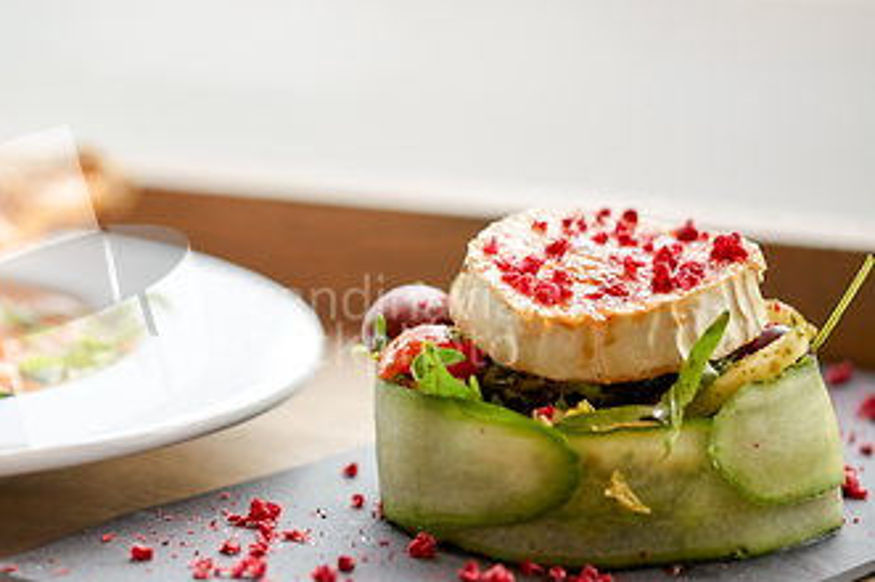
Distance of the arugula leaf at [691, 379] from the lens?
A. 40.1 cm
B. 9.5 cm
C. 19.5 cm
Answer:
A
